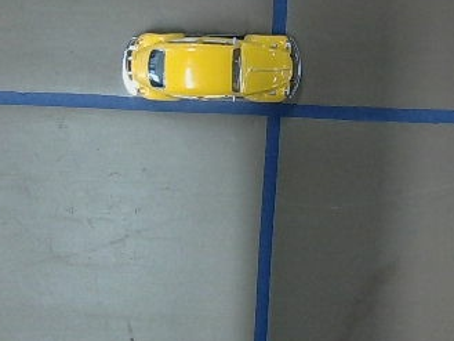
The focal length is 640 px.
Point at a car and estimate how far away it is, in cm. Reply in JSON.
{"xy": [167, 66], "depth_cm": 43.3}
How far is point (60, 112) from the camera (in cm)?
47.7
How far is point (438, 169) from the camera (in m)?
0.48
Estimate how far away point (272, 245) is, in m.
0.50
